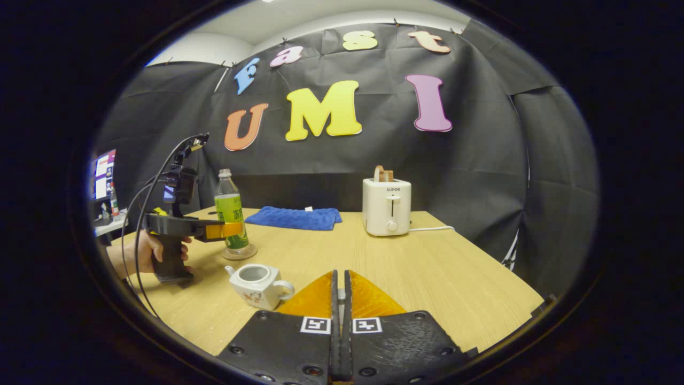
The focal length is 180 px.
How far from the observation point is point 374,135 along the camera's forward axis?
627 mm

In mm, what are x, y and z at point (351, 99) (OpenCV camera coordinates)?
(34, -479, 625)

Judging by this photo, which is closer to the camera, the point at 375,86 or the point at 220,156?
the point at 375,86

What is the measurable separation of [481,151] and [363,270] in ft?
2.176

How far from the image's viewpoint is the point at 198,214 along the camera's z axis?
0.613 metres

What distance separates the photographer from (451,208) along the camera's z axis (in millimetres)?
601

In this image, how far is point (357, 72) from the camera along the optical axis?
0.594 metres

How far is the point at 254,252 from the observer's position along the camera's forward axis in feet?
1.136

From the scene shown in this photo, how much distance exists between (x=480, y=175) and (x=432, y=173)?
0.218m

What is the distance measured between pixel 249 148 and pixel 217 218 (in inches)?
17.32

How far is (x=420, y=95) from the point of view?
1.669ft

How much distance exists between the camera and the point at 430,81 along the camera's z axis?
475mm

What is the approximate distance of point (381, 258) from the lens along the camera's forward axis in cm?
34.4

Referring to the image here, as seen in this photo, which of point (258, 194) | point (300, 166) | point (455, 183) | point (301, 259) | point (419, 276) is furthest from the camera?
point (258, 194)

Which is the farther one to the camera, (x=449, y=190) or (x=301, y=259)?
(x=449, y=190)

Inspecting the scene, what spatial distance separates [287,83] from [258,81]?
266mm

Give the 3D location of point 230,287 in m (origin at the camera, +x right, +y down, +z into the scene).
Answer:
(-0.195, 0.177, 0.203)

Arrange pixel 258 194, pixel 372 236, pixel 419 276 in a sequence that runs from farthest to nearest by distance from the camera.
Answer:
pixel 258 194, pixel 372 236, pixel 419 276

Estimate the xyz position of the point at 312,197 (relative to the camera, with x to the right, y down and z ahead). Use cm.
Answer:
(-13.7, 0.2, 74.0)

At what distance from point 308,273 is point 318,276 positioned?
0.023 m

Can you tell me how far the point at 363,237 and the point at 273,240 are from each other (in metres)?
0.254

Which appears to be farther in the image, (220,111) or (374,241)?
(220,111)

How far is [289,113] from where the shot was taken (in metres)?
0.706
